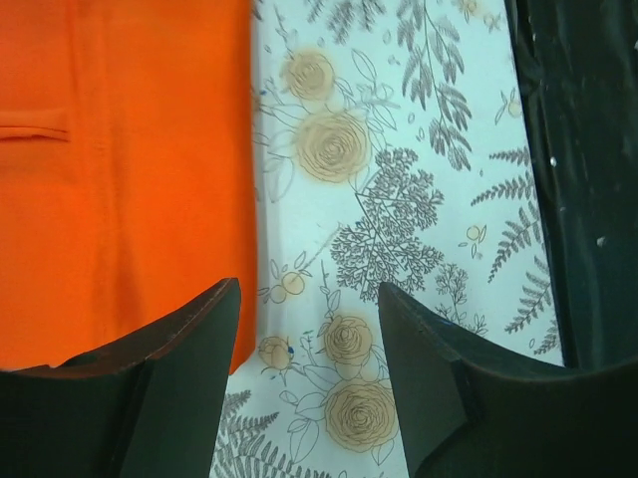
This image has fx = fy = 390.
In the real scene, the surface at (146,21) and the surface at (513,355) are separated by 228 millimeters, point to point.
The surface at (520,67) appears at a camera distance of 217 millimeters.
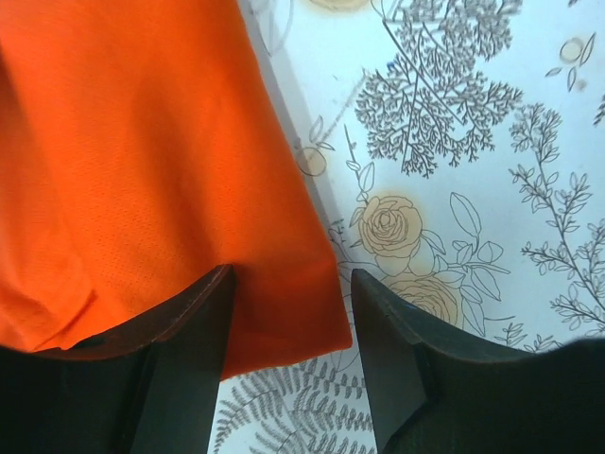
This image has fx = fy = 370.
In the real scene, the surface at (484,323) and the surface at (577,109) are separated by 90 millimeters, point to point.
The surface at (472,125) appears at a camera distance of 142 millimeters.
